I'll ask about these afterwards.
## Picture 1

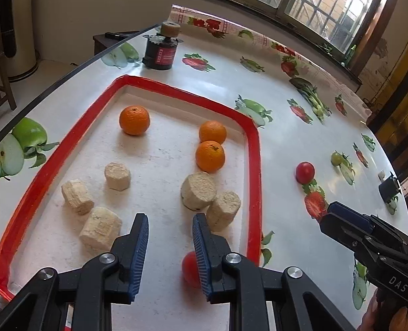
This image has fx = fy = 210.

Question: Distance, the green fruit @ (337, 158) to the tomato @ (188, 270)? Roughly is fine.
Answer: The Euclidean distance from the green fruit @ (337, 158) to the tomato @ (188, 270) measures 37cm.

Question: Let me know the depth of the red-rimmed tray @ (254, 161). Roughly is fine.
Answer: The camera sees the red-rimmed tray @ (254, 161) at a depth of 25cm.

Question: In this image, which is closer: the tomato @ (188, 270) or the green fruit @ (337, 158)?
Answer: Depth-wise, of the tomato @ (188, 270) and the green fruit @ (337, 158), the nearer is the tomato.

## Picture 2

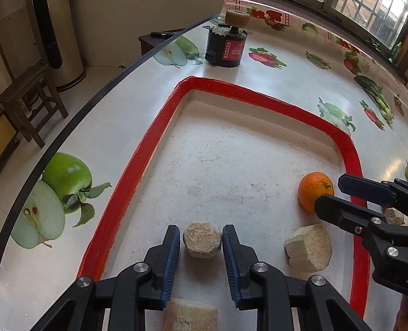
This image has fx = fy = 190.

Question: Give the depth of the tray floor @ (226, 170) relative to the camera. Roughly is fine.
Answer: The distance from the camera to the tray floor @ (226, 170) comes out to 16cm.

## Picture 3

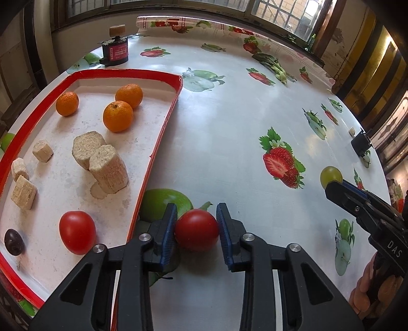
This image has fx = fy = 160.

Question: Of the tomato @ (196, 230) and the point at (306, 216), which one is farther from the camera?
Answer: Between the point at (306, 216) and the tomato @ (196, 230), the greater distance from the camera belongs to the point at (306, 216).

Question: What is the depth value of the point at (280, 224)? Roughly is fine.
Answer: The camera sees the point at (280, 224) at a depth of 14cm.

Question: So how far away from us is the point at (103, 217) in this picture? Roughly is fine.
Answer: From where the picture was taken, the point at (103, 217) is about 11cm away.

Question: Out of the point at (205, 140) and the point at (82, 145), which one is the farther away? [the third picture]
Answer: When the point at (205, 140) and the point at (82, 145) are compared by camera distance, the farther is the point at (205, 140).

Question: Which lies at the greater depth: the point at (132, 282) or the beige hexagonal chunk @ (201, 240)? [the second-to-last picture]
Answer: Seen from the camera, of the point at (132, 282) and the beige hexagonal chunk @ (201, 240) the further one is the beige hexagonal chunk @ (201, 240).

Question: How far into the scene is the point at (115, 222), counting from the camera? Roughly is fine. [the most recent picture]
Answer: The range from the camera to the point at (115, 222) is 11cm.

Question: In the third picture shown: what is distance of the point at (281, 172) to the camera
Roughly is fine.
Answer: The point at (281, 172) appears at a camera distance of 17cm.

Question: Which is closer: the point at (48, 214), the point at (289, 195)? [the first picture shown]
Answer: Of the point at (48, 214) and the point at (289, 195), the one in front from the camera's view is the point at (48, 214).

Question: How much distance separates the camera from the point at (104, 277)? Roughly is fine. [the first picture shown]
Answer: The point at (104, 277) sits 6cm from the camera.

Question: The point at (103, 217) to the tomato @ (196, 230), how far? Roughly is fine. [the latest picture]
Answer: A string stretched from the point at (103, 217) to the tomato @ (196, 230) would measure 8cm.

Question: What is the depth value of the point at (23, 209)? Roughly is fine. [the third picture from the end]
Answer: The point at (23, 209) has a depth from the camera of 11cm.

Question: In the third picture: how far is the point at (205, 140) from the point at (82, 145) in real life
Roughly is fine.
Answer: The point at (205, 140) lies at a distance from the point at (82, 145) of about 13cm.

